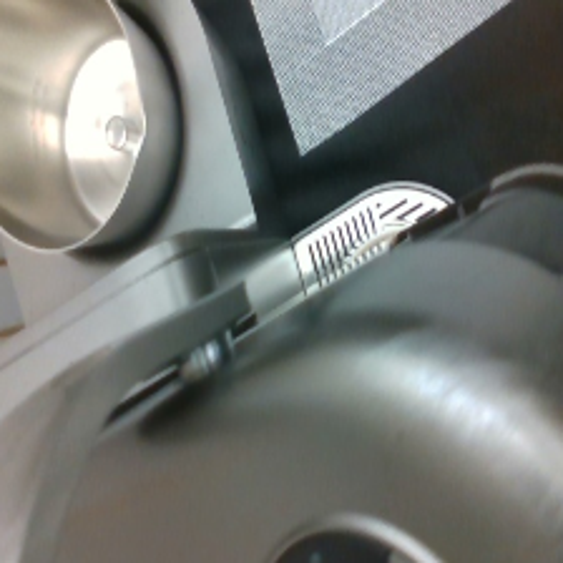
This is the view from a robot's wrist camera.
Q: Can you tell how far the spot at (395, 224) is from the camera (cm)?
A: 43.3
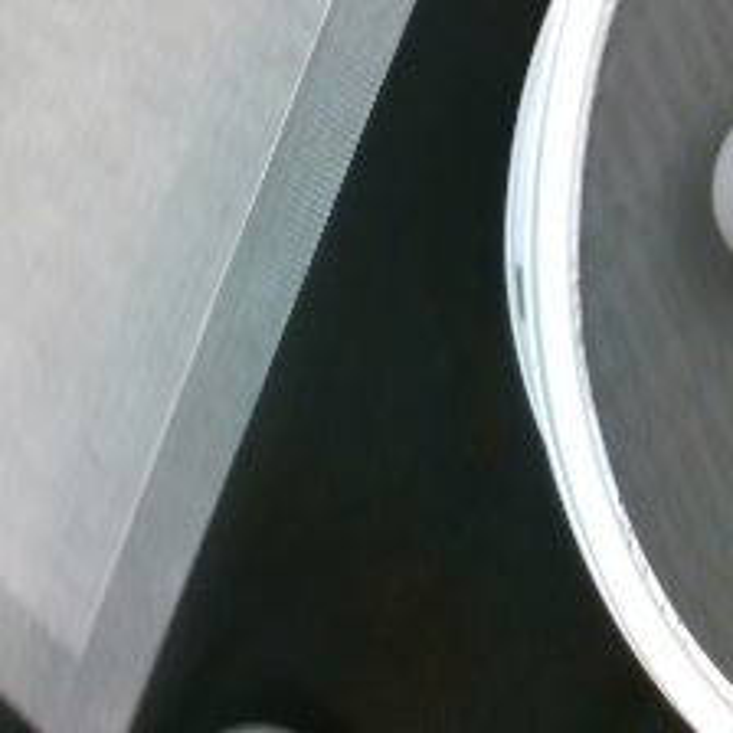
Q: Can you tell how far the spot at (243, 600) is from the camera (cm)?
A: 49.5
